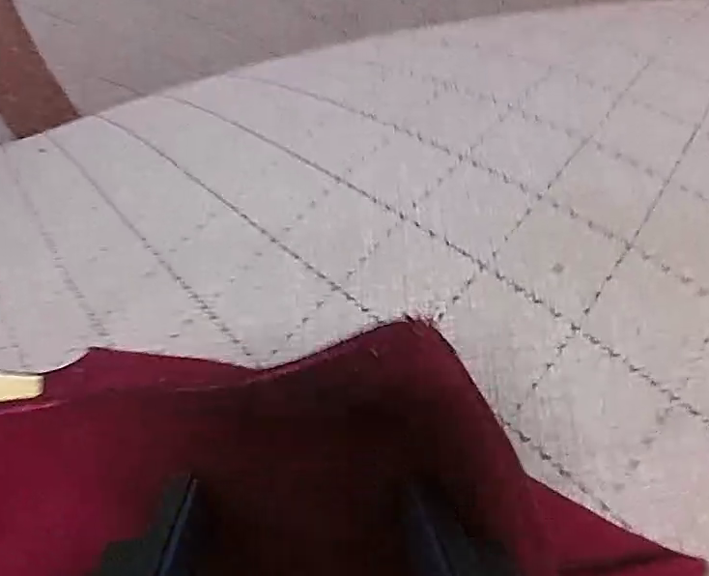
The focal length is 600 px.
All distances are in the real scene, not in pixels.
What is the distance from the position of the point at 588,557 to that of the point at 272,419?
0.253 feet

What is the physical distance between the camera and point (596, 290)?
16.2cm

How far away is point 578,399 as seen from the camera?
144 millimetres

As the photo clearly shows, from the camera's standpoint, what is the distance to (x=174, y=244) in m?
0.224

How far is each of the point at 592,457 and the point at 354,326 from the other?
0.256ft

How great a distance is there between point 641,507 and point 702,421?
0.028 m

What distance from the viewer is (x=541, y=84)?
0.229 meters

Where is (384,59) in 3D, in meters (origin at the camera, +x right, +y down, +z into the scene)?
(0.017, -0.113, 0.280)

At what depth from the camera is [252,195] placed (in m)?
0.229

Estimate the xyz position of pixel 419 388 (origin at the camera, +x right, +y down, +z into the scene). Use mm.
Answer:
(14, 21, 125)

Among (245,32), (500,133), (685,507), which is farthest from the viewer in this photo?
(245,32)

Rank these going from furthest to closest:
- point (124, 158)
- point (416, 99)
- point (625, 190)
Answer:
point (124, 158) → point (416, 99) → point (625, 190)

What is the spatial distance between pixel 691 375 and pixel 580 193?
7.2 cm

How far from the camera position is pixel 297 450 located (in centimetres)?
12.6

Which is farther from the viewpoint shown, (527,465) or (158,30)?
(158,30)

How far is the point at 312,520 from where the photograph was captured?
0.390 feet

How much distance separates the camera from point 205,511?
0.117 m

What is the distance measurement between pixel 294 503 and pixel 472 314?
0.076 metres

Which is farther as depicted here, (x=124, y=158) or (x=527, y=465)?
(x=124, y=158)

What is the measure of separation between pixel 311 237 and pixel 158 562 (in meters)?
0.136

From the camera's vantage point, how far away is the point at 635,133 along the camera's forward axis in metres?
0.197

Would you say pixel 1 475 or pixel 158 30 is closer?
pixel 1 475

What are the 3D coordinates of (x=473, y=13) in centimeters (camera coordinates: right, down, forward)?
(6.9, -15.4, 30.5)
